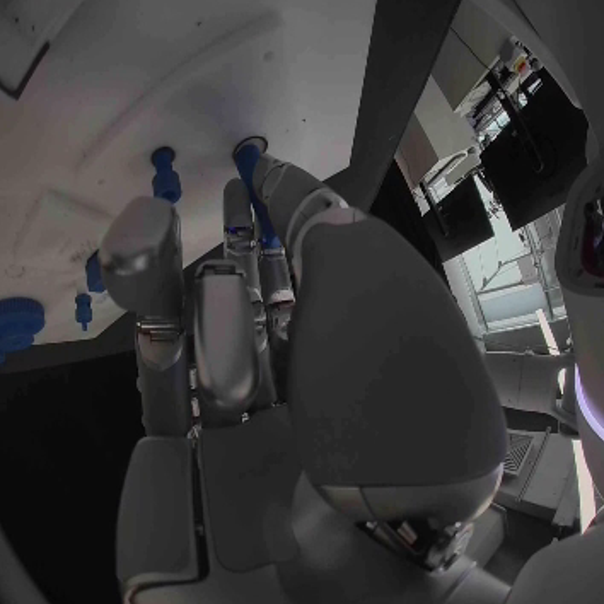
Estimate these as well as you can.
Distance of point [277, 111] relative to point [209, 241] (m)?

0.127 meters.

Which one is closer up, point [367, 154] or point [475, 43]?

Point [367, 154].

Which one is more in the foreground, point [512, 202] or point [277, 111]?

Point [277, 111].

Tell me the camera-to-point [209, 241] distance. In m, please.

0.204 meters.

